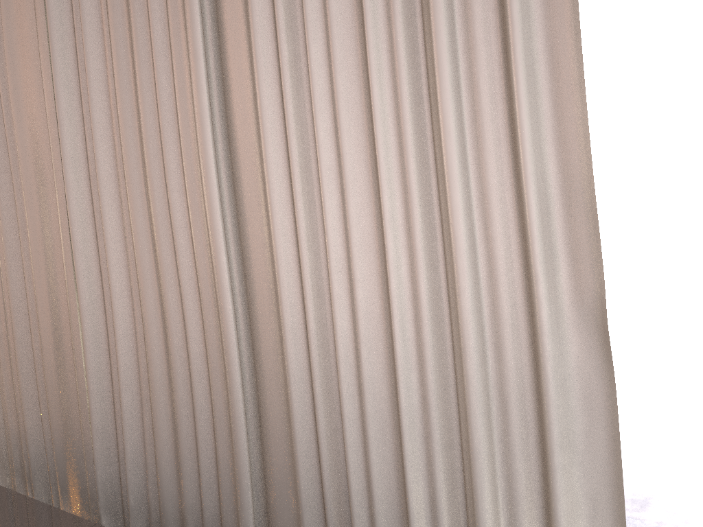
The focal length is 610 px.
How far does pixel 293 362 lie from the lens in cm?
106

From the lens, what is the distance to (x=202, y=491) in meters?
1.25

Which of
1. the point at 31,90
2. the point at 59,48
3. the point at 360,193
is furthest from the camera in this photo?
the point at 31,90

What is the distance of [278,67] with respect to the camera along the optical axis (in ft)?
3.42

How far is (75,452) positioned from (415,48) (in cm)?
129

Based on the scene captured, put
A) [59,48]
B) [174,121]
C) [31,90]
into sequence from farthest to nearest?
[31,90] > [59,48] > [174,121]

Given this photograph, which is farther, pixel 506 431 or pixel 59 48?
pixel 59 48

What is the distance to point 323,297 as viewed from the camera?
1040mm

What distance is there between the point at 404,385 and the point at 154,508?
0.76 meters

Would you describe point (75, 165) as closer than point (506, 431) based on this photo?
No

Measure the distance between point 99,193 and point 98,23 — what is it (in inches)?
14.7

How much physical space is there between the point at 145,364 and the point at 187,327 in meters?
0.18

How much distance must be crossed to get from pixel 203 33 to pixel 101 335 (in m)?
0.75

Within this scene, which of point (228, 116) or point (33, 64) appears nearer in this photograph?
point (228, 116)

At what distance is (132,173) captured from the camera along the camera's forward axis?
128 cm

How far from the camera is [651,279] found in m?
5.46

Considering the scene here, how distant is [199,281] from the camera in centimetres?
119

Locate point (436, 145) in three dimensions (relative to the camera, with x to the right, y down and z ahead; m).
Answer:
(0.12, -0.13, 0.87)

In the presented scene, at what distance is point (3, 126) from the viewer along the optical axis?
160 centimetres

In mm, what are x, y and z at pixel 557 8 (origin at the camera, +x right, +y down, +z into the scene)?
(254, -277, 749)

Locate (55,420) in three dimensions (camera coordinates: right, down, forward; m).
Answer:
(-0.75, 0.48, 1.55)

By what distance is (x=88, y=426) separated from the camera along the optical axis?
4.78 ft

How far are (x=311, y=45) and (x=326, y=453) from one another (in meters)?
0.68
